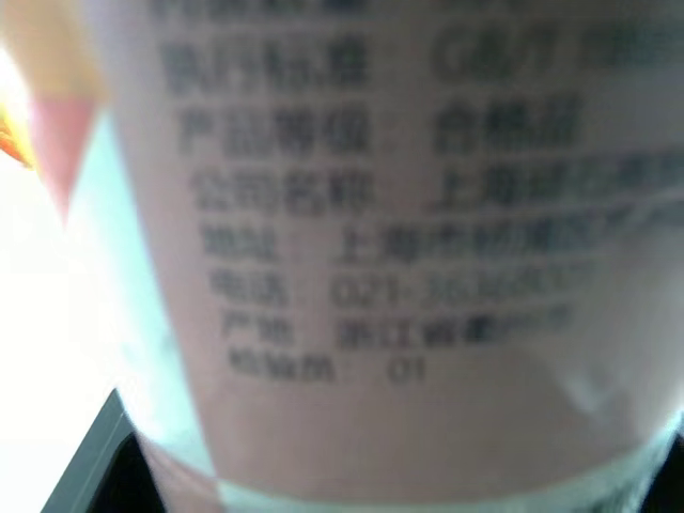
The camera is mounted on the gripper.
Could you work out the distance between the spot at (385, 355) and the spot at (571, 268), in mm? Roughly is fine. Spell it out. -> eighteen millimetres
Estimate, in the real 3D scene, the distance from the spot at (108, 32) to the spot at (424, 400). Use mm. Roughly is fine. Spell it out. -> forty millimetres
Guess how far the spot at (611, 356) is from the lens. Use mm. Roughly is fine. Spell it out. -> thirty-nine millimetres
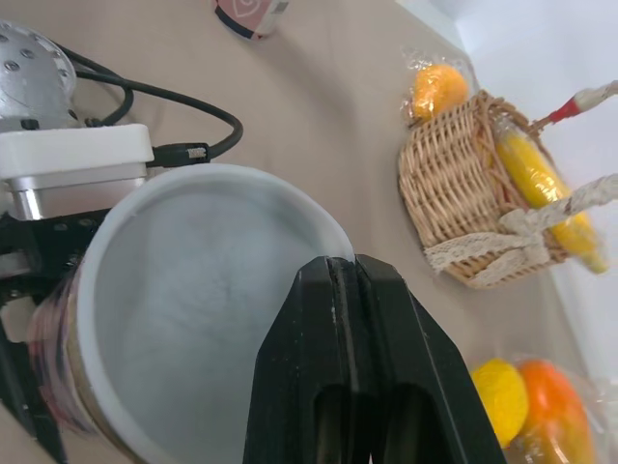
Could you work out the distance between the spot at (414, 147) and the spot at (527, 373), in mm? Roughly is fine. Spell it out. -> two hundred fifty-two millimetres
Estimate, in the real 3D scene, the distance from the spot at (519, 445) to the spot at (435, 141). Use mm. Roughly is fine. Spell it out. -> two hundred ninety-six millimetres
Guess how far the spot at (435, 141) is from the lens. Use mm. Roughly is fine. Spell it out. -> three hundred eighty-seven millimetres
